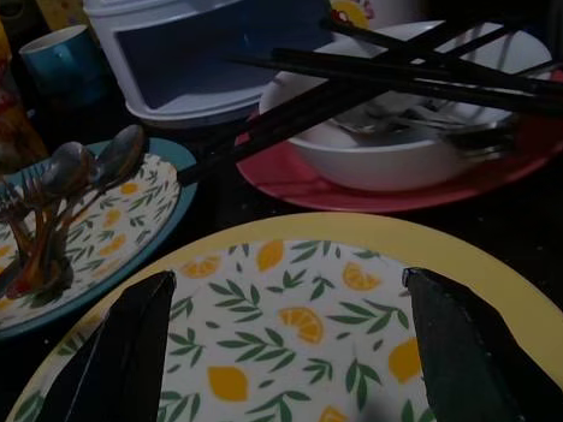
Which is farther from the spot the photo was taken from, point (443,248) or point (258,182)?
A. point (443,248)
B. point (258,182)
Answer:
B.
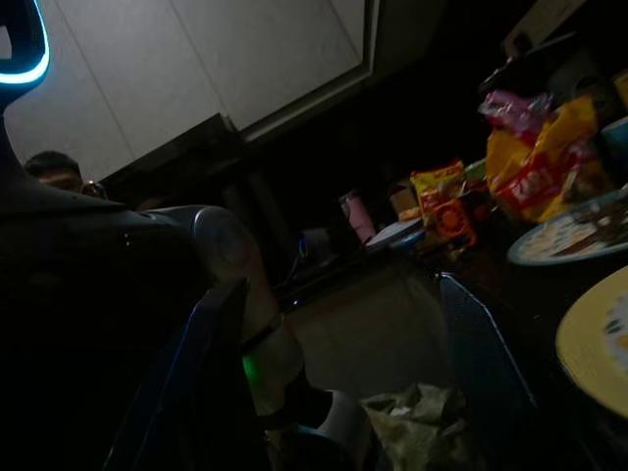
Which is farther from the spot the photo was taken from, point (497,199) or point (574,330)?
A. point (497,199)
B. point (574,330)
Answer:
A.
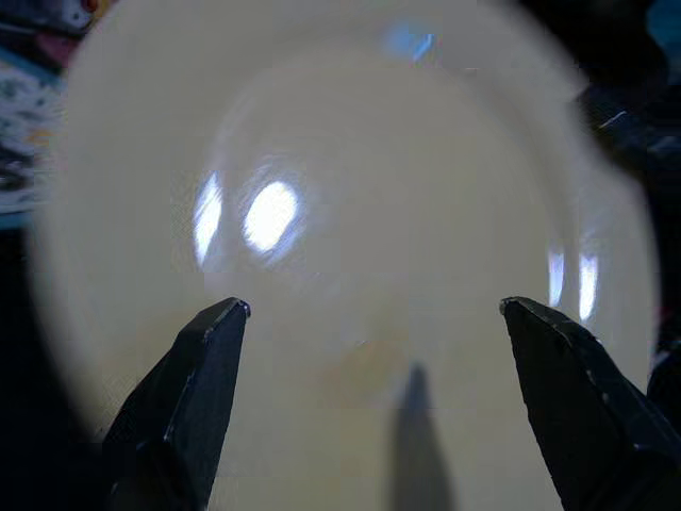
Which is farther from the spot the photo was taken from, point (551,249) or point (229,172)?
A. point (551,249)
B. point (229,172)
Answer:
A.
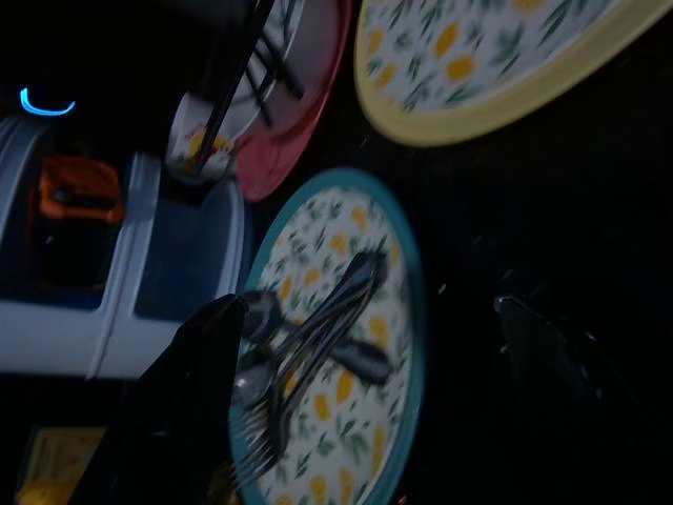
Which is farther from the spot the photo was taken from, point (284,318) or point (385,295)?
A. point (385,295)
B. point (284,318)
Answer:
B.
